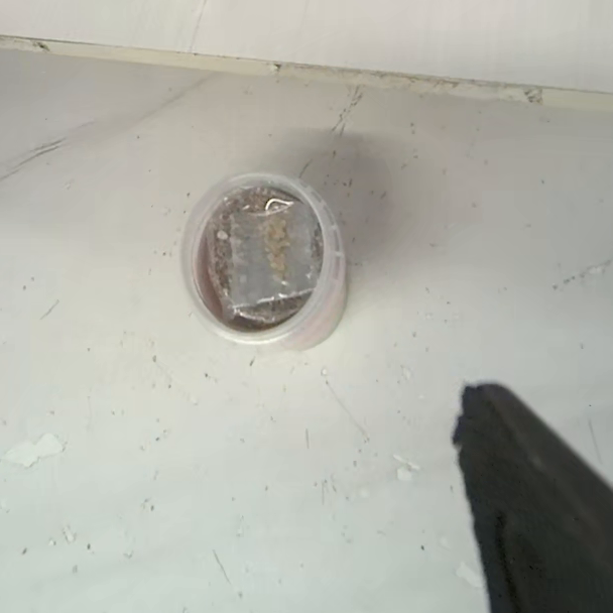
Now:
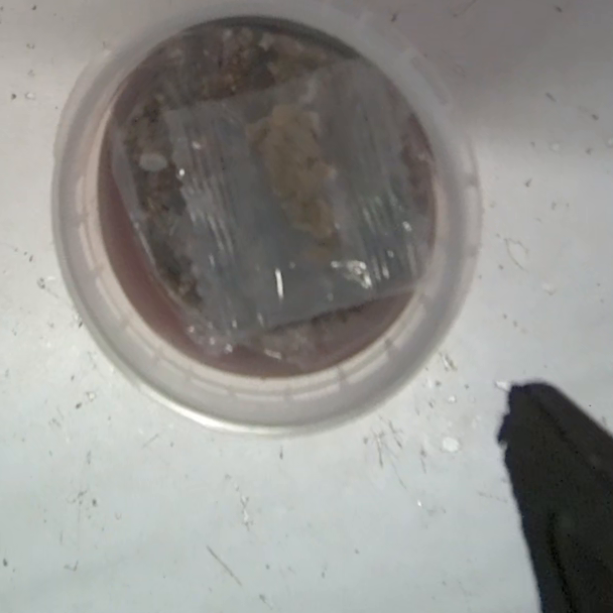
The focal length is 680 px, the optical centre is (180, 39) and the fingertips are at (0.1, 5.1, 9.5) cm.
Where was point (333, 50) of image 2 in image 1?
[296, 199]
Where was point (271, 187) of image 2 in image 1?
[264, 247]
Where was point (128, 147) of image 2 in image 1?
[214, 228]
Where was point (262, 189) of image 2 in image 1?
[260, 248]
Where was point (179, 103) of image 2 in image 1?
[236, 212]
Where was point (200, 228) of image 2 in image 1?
[235, 263]
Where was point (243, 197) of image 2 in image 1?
[253, 250]
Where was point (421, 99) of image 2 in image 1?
[324, 222]
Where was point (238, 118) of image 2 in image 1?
[257, 220]
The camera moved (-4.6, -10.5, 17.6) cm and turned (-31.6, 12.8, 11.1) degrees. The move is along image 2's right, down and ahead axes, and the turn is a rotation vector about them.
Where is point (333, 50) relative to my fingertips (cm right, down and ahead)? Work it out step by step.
Match in image 1: (296, 199)
Lens distortion: small, but non-square pixels can throw off triangulation
Depth: about 10.8 cm
Right of the camera = (x - centre x) * depth / focal length = (333 - 180) * 10.8 / 680 = 2.4 cm
Down from the camera = (y - centre y) * depth / focal length = (50 - 39) * 10.8 / 680 = 0.2 cm
From the fingertips = (right, down, depth) - fingertips = (2.4, 0.2, 10.8) - (0.1, 5.1, 9.5) = (2.3, -4.9, 1.3) cm
Between the fingers? no
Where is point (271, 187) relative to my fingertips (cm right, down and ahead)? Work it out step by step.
Match in image 1: (264, 247)
Lens distortion: small
Corrected for the turn = (264, 247) rotated by (31.6, -12.8, -11.1) degrees = (109, -142)
Disparity in y = -142 - 187 = -329 px
Pixels from centre = -142 - 39 = -181 px
Depth = (focal length * move down - pixels from centre * move ahead) / disparity = (680 * (-10.5) - (-181) * 17.6) / (-329) = (-7140 - (-3185.6)) / (-329) = -3954.4 / (-329) = 12.0 cm
Right of the camera: about 1.6 cm
Down from the camera: about 2.4 cm
From the fingertips = (right, down, depth) - fingertips = (1.6, 2.4, 12.0) - (0.1, 5.1, 9.5) = (1.5, -2.7, 2.5) cm
Between the fingers? no
